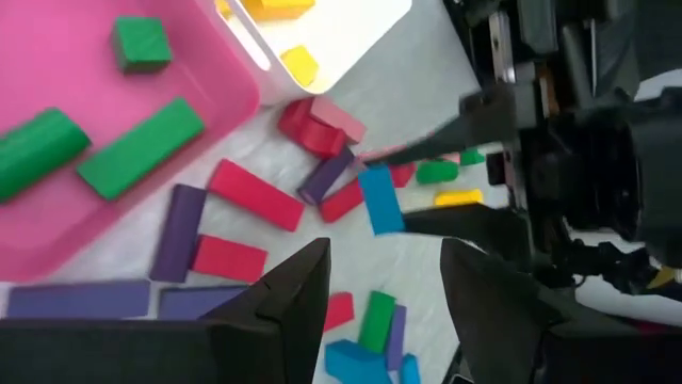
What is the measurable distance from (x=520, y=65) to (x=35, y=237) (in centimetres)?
31.2

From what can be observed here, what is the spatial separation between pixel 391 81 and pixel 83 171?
1.162 feet

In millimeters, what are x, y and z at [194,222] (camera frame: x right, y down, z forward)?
(-119, 21, 274)

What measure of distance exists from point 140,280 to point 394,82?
14.48 inches

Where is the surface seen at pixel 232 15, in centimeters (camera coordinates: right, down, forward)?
(-8.9, -14.4, 27.4)

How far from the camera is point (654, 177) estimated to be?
126mm

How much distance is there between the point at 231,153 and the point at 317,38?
0.163 m

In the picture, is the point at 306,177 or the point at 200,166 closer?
the point at 200,166

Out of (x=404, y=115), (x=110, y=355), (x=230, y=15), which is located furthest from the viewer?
(x=404, y=115)

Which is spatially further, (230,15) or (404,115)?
(404,115)

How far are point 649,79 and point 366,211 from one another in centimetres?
122.7

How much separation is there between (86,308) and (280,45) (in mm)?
276

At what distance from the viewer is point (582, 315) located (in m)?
0.060

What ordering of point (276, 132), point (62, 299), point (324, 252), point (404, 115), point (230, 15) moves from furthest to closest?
point (404, 115) → point (276, 132) → point (230, 15) → point (62, 299) → point (324, 252)

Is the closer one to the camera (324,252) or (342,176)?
(324,252)

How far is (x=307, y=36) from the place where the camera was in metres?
0.365

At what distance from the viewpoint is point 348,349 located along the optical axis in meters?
0.358

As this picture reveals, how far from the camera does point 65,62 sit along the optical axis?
0.772 feet

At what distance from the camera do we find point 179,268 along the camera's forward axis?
0.871ft

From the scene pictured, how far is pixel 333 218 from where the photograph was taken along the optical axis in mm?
367

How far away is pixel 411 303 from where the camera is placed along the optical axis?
1.515 feet

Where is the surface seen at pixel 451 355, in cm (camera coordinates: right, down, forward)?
(16.2, 24.1, 51.8)

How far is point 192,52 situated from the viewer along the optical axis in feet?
0.881
